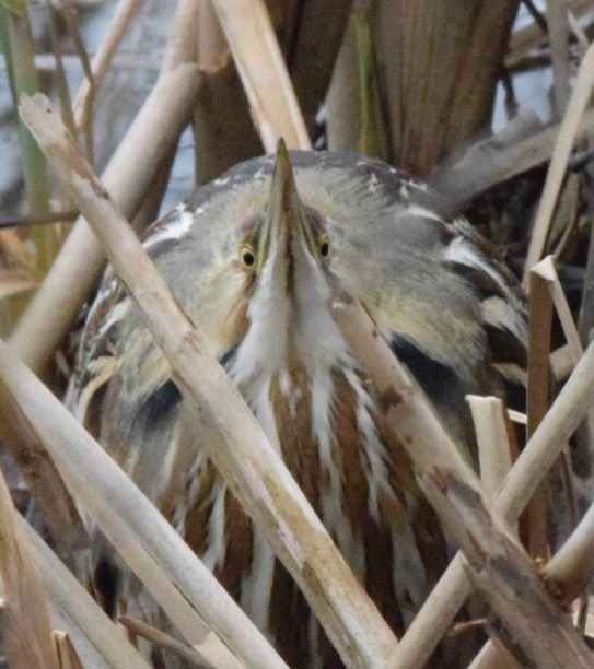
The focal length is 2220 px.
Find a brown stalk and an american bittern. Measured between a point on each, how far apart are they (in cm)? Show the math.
Brown stalk: at (128, 197), depth ≈ 105.2 cm
American bittern: at (306, 373), depth ≈ 82.9 cm
Difference in the image plane ≈ 11.5 cm
Depth difference = 105.2 − 82.9 = 22.3 cm
Straight-line distance = √(difference in the image plane² + depth difference²) = √(11.5² + 22.3²) = 25.1 cm
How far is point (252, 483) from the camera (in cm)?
72.3
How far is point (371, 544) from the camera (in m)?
0.89
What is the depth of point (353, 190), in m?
0.94
